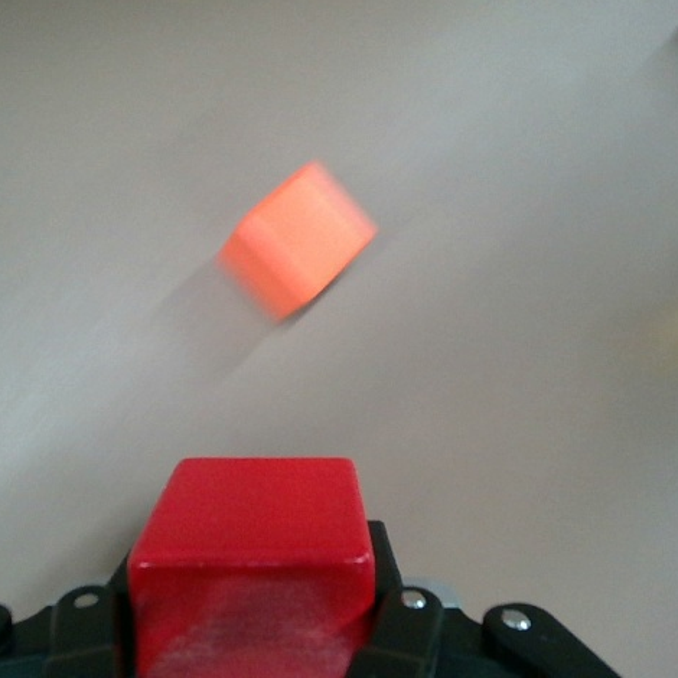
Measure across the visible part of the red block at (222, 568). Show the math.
Real size: about 4.8 cm
Opposite edges: (127, 568), (375, 568)
Apparent size = 375 - 127 = 248 px
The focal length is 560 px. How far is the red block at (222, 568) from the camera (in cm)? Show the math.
Depth = focal length * real size / apparent size = 560 * 4.8 / 248 = 10.8 cm
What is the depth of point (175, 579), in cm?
10.6
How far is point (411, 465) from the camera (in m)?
0.314
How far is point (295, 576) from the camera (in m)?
0.106
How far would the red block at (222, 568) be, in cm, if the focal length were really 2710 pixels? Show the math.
Depth = focal length * real size / apparent size = 2710 * 4.8 / 248 = 52.5 cm
